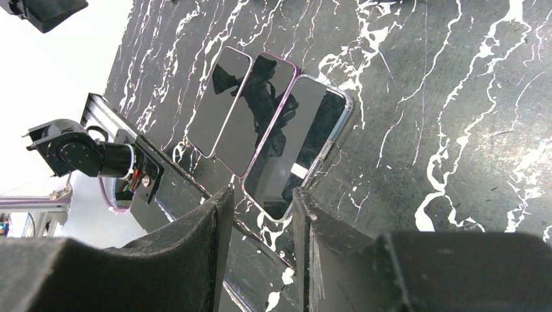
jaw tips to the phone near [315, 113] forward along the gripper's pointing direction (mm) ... 135
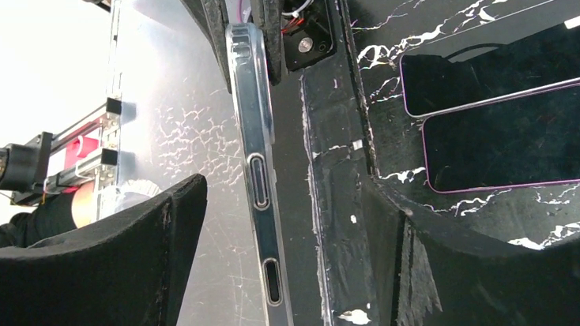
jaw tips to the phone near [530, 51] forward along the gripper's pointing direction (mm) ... 143
